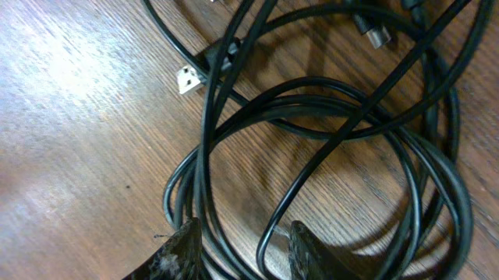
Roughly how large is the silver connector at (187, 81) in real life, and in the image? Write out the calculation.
Physical span ≈ 1.2 cm
Edge pixels: (181, 69), (192, 91)
Span in the image = √((192 − 181)² + (91 − 69)²) = 25 px
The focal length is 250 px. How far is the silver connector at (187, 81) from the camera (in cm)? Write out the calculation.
Depth = focal length × physical span ÷ span in the image = 250 × 1.2 ÷ 25 = 12.0 cm
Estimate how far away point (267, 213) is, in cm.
12.3
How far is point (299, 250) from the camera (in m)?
0.08
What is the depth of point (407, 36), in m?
0.09
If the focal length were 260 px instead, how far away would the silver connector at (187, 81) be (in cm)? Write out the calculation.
Depth = focal length × physical span ÷ span in the image = 260 × 1.2 ÷ 25 = 12.5 cm
